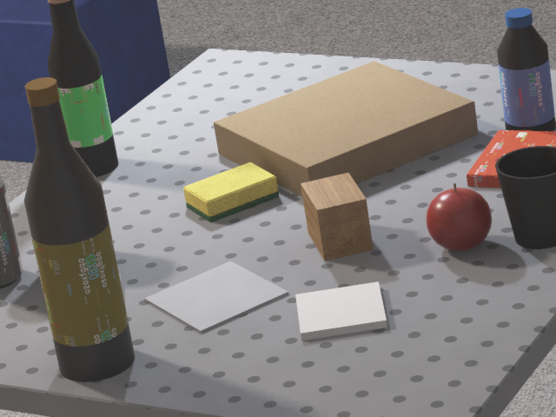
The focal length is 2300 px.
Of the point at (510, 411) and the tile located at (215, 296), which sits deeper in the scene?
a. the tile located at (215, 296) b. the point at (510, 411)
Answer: b. the point at (510, 411)
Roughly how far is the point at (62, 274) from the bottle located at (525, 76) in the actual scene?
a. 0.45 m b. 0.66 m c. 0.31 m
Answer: b. 0.66 m
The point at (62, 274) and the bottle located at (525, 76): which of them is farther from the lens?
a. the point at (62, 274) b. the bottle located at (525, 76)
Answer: b. the bottle located at (525, 76)
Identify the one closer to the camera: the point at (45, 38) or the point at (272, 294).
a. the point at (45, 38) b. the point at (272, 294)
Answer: b. the point at (272, 294)
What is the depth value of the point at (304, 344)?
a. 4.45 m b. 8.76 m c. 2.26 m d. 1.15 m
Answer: c. 2.26 m
